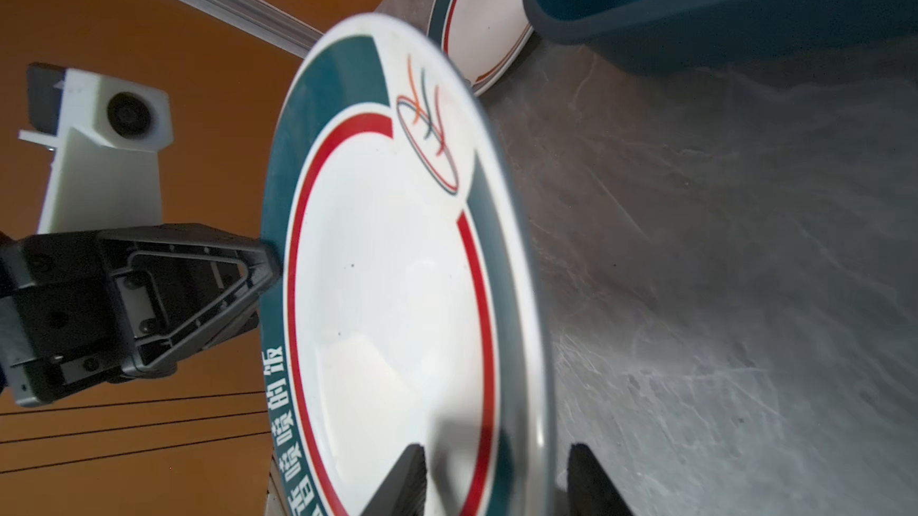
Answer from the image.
Side offset from my fingertips to the teal-blue plastic bin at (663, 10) (cm)?
right 5.6
How far is it, along the gripper's heading, from the fingertips to the teal-blue plastic bin (cm)?
7.5
Tell me whether the hand should shift up or down, as the wrist camera sees it, to point at the teal-blue plastic bin.
up
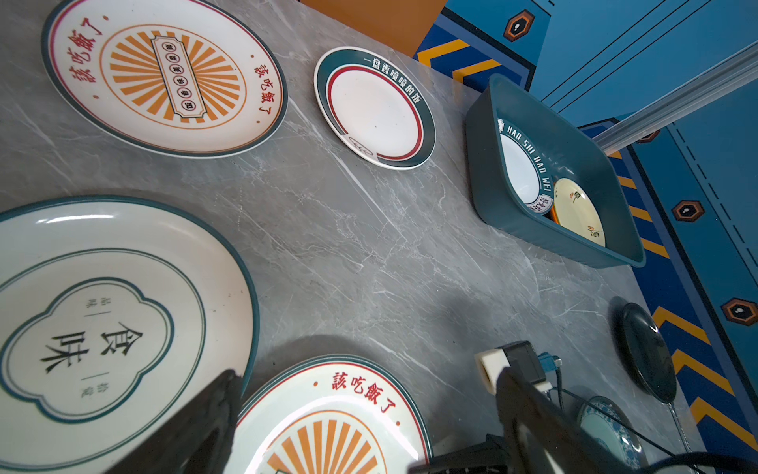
Side offset from my fingertips to the cream plate at (130, 301) (cm)?
left 16.1
How far is it, along the gripper's heading, from the fingertips to the teal-rimmed plate at (375, 109) (cm)?
33.6
Tell me whether the hand should shift up or down, as the wrist camera sees it, to point at the teal-rimmed plate at (375, 109).
up
